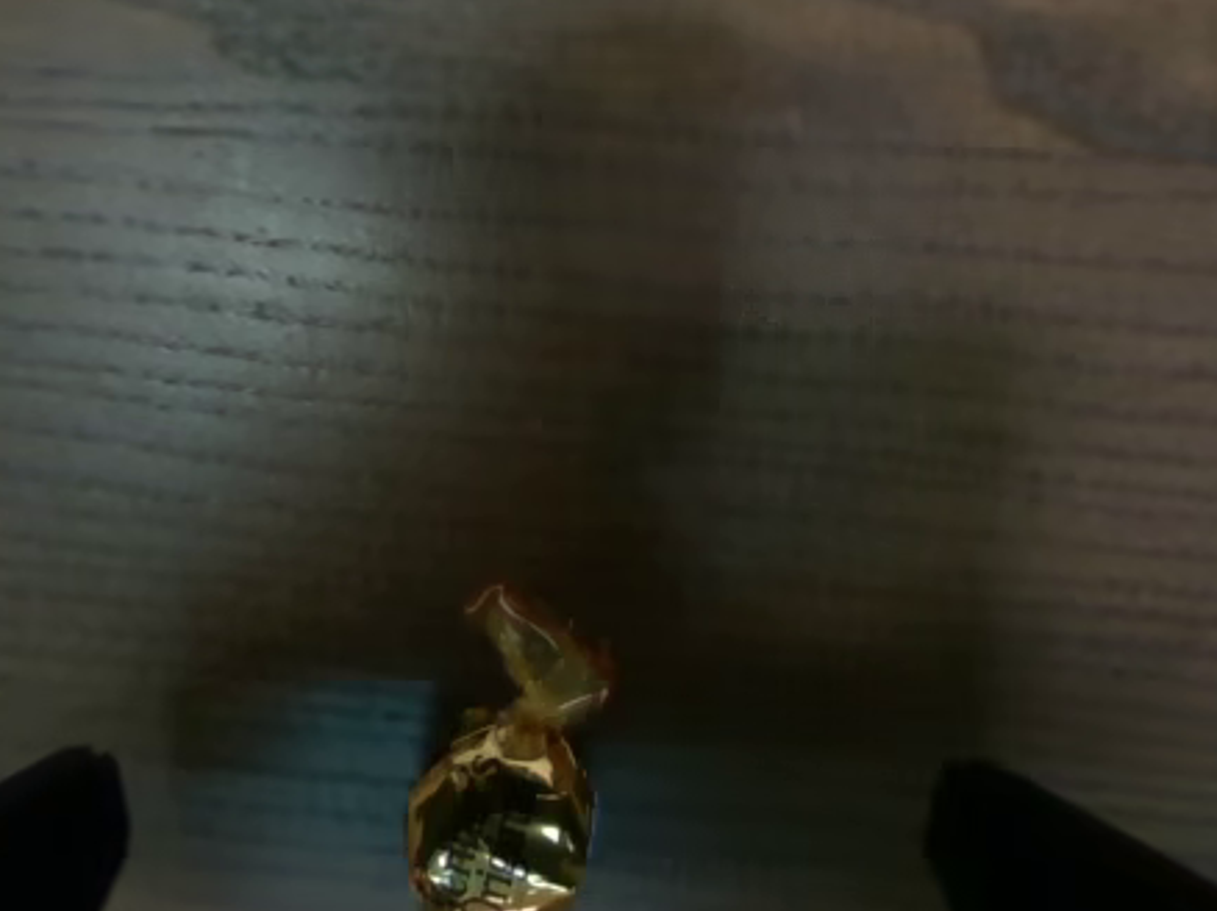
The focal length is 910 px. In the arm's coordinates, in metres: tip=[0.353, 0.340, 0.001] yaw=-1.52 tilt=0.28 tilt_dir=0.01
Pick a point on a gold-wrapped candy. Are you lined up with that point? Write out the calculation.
Gold-wrapped candy: at (501, 801)
Spot straight below the gripper: (539, 757)
Error right in the image ≈ -0.003 m
Error up in the image ≈ -0.004 m
Image right, in the arm's axes = (cos(yaw), sin(yaw)) = (cos(-1.52), sin(-1.52)) = (0.051, -0.999)
Image up, in the arm's axes = (-sin(yaw), cos(yaw)) = (0.999, 0.051)
Move = error right · image right + error up · image up = -0.003 · (0.051, -0.999) + (-0.004) · (0.999, 0.051) = (-0.004, 0.003) m
Target = tip + move = (0.353, 0.340) + (-0.004, 0.003) = (0.349, 0.343) m
Distance to move = √((-0.004)² + 0.003²) = 0.005 m
Lined up (within 0.02 m)? 0.005 < 0.02, so yes
